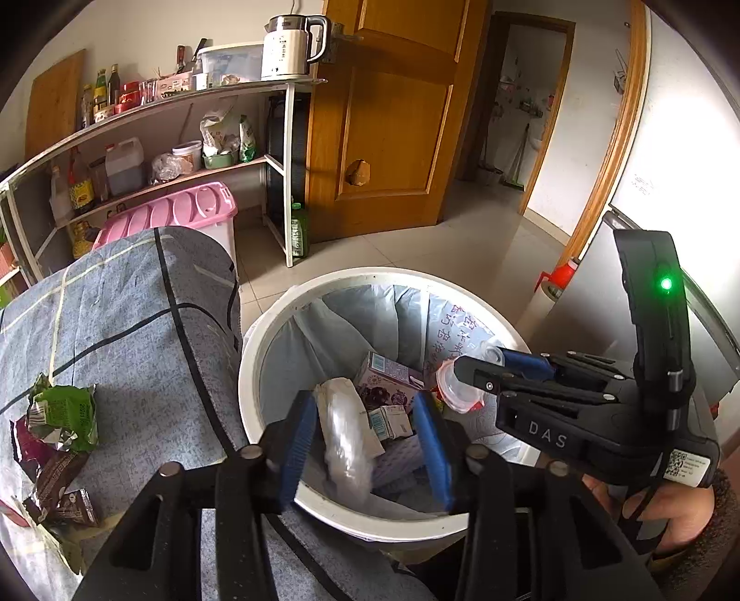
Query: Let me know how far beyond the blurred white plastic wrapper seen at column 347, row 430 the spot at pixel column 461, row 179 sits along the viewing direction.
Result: 215.4 cm
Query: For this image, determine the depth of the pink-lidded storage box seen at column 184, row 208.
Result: 76.1 cm
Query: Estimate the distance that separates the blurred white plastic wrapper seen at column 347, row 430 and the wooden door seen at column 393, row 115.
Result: 120.4 cm
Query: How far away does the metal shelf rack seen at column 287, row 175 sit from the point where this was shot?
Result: 82.8 cm
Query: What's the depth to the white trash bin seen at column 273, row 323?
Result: 22.2 cm
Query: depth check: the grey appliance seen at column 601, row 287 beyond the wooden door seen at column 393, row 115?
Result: no
